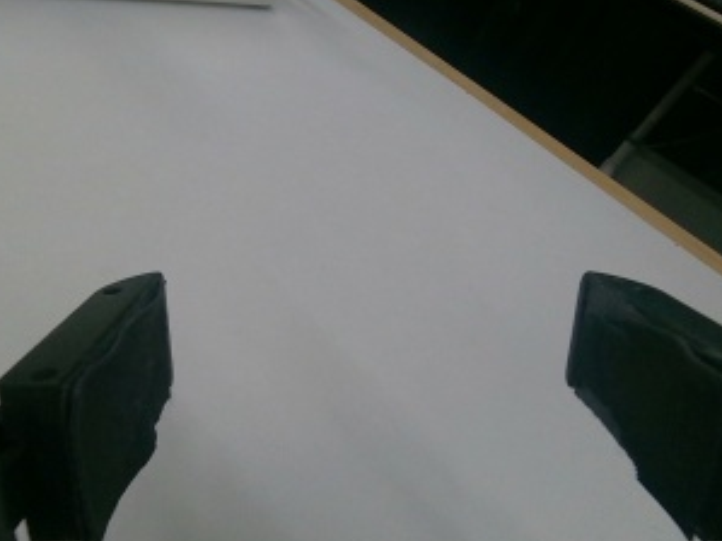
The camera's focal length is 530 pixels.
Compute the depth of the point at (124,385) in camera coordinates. 0.074 meters
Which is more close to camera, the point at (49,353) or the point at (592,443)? the point at (49,353)
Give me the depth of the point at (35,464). 0.060 meters
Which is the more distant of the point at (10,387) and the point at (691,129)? the point at (691,129)
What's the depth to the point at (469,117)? 0.419 meters
